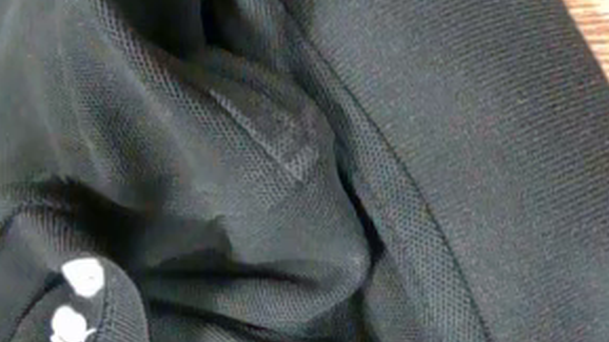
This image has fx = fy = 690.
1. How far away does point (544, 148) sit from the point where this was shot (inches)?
approximately 5.5 inches
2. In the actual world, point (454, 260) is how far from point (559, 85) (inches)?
approximately 1.6 inches
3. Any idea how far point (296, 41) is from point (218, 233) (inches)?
approximately 1.7 inches
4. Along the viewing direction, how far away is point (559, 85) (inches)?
approximately 5.6 inches
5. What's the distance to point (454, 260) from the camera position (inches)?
approximately 5.5 inches
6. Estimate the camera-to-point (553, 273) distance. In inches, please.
approximately 5.4 inches
